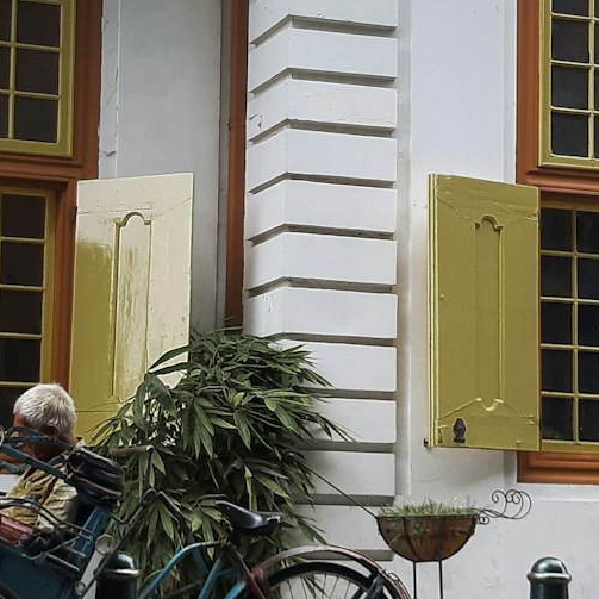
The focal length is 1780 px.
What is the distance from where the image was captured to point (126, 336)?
11.2 m

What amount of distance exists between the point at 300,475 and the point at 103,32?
3265 millimetres

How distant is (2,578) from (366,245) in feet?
16.5

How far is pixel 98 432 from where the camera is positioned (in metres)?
11.0

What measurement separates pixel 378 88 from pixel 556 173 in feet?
4.79

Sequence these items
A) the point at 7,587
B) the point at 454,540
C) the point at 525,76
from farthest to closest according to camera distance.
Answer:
1. the point at 525,76
2. the point at 454,540
3. the point at 7,587

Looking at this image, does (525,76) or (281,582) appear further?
(525,76)

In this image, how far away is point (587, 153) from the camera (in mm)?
12208

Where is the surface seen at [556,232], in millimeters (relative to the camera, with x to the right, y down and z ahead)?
(1764, -458, 12201)

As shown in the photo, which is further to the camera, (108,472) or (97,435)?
(97,435)

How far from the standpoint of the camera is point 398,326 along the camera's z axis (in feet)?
37.4

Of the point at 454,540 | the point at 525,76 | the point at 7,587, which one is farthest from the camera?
the point at 525,76

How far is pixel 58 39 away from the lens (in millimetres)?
11710

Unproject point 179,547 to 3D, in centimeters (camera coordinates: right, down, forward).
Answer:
(-68, 141, 1009)

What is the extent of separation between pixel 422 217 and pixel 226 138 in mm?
1461

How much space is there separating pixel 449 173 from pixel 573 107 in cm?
120

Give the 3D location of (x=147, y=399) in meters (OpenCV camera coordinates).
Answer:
(-0.92, 0.61, 10.75)

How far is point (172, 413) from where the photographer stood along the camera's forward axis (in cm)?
1063

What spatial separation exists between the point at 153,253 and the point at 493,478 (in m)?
2.63

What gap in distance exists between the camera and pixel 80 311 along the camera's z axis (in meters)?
11.3

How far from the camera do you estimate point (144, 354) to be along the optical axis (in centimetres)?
1113

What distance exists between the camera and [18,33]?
1164 centimetres

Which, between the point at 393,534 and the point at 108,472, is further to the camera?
the point at 393,534
